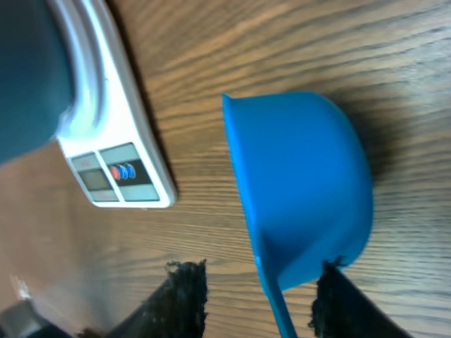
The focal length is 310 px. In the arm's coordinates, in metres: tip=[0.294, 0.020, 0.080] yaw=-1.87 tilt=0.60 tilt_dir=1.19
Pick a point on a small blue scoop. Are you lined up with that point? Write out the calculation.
Small blue scoop: pixel (302, 173)
Going straight down, the gripper lands at: (282, 261)
Offset right in the image ≈ -0.001 m
Offset up in the image ≈ 0.028 m
Image right, in the arm's axes = (cos(yaw), sin(yaw)) = (cos(-1.87), sin(-1.87)) = (-0.295, -0.956)
Image up, in the arm's axes = (-sin(yaw), cos(yaw)) = (0.956, -0.295)
Move = offset right × image right + offset up × image up = -0.001 × (-0.295, -0.956) + 0.028 × (0.956, -0.295) = (0.027, -0.007) m
Goal = tip + move = (0.294, 0.020) + (0.027, -0.007) = (0.321, 0.013) m
Distance to move = √(0.027² + (-0.007)²) = 0.028 m
Lined up (within 0.02 m)? 0.028 ≥ 0.02, so no
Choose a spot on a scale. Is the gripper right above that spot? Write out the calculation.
Scale: pixel (112, 154)
Going straight down, the gripper lands at: (282, 261)
Offset right in the image ≈ -0.213 m
Offset up in the image ≈ -0.023 m, after correcting for the viewing angle (in raw pixels, the point is above the landing spot)
Image right, in the arm's axes = (cos(yaw), sin(yaw)) = (cos(-1.87), sin(-1.87)) = (-0.295, -0.956)
Image up, in the arm's axes = (-sin(yaw), cos(yaw)) = (0.956, -0.295)
Move = offset right × image right + offset up × image up = -0.213 × (-0.295, -0.956) + (-0.023) × (0.956, -0.295) = (0.041, 0.210) m
Goal = tip + move = (0.294, 0.020) + (0.041, 0.210) = (0.335, 0.230) m
Distance to move = √(0.041² + 0.210²) = 0.214 m
Lined up (within 0.02 m)? 0.214 ≥ 0.02, so no
